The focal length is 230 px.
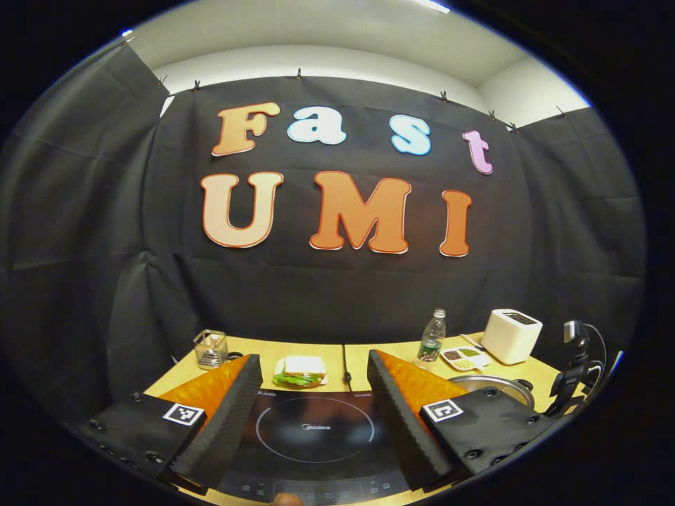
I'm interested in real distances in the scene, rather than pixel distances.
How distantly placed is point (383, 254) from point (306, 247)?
27.0 cm

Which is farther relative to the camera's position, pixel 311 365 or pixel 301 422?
pixel 311 365

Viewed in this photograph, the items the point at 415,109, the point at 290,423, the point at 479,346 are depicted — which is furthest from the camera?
the point at 415,109

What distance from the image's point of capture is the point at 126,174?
0.48 m

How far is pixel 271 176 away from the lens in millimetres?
754

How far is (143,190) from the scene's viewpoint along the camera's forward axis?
578mm

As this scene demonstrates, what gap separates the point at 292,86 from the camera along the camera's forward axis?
2.406ft

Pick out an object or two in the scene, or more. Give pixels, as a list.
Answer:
- cooktop (309, 429)
- pot (491, 383)

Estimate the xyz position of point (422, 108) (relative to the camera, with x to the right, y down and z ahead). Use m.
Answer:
(0.436, -0.773, 0.807)

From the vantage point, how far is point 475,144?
814 millimetres

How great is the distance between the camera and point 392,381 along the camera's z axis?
0.332 ft

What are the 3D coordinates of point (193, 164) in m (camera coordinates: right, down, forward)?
(-0.564, -0.413, 0.705)

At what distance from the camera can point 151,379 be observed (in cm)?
48.2

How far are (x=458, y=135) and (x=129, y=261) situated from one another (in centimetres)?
146.8

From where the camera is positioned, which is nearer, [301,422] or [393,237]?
[301,422]

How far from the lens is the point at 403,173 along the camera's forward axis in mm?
788

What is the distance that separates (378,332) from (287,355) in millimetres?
347

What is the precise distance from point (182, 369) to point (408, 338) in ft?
2.54
